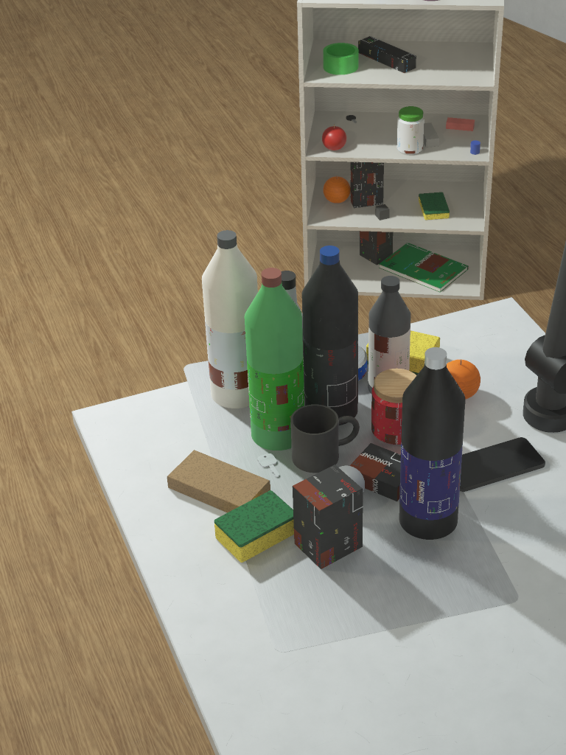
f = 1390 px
What is the depth value of the mug at (318, 437) (m)? Leave out the unit.
2.14
What's the distance to the bottle at (431, 450) from the camera position (m)? Leave out the unit.
1.95
Compare the depth of point (332, 48) and the box at (216, 482). Which is farther?
point (332, 48)
Give me the range from the camera to point (208, 503). [m] Leave out the unit.
2.13
